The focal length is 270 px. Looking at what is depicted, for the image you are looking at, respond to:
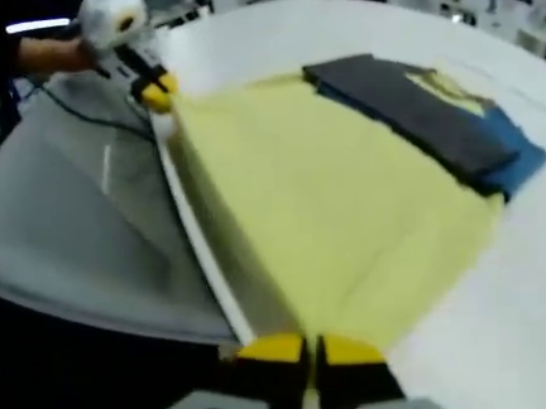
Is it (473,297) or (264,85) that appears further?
(264,85)

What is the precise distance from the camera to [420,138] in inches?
8.55

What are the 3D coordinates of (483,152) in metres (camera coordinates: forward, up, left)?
(0.191, 0.052, -0.197)

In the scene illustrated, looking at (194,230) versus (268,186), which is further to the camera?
(194,230)

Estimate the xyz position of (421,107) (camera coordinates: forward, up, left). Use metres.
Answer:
(0.257, 0.113, -0.167)

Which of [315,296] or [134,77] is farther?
[134,77]

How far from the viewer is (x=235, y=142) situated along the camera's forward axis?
9.00 inches

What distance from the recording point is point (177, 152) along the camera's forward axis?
0.301 meters

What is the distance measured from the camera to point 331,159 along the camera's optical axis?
22.0 cm

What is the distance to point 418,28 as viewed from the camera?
54.7cm

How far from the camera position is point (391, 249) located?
154 millimetres

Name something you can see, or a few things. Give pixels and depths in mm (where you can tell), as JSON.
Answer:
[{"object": "pale yellow garment", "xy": [321, 200], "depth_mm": 187}, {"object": "grey mesh chair", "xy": [67, 211]}, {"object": "folded dark grey garment", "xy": [421, 110], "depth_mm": 252}]

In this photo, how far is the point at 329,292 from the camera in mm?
134

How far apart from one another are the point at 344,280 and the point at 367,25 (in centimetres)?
73.3

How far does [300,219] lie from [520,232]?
182mm

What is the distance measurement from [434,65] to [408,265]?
0.411 meters

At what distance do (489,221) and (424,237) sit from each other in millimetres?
63

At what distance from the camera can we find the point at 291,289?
0.136 metres
